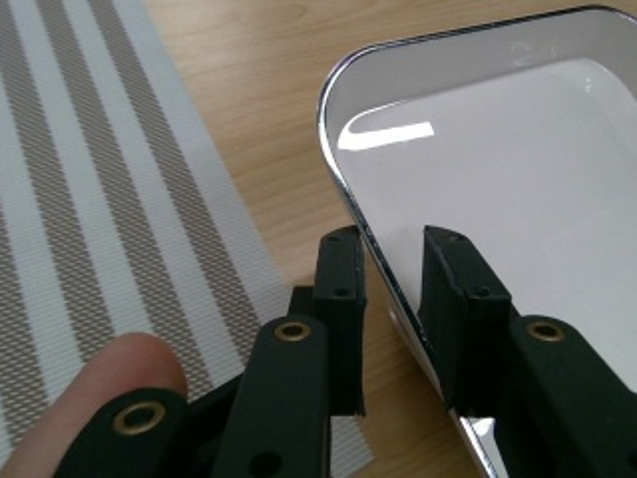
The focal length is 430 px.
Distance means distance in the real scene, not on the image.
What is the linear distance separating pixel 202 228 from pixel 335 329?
4.33 inches

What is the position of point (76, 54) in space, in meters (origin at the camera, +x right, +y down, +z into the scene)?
(-0.113, -0.087, 0.211)

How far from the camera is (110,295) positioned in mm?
155

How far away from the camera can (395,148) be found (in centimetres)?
15.9

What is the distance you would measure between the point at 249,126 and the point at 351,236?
12.1cm

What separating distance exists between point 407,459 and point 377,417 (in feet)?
0.053

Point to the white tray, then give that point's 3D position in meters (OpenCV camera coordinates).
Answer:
(570,188), at (0.096, -0.019, 0.157)

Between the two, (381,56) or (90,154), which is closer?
(381,56)

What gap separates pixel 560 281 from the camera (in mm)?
141

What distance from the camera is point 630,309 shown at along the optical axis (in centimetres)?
13.7

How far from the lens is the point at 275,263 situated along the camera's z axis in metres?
0.171

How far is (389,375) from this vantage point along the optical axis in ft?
0.507

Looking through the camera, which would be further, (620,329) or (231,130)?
(231,130)

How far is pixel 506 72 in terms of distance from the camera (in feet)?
0.561

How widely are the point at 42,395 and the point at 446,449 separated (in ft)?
0.428

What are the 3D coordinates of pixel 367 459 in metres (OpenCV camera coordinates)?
(0.016, 0.072, 0.140)

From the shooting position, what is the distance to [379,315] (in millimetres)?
166

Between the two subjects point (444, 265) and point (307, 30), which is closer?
point (444, 265)
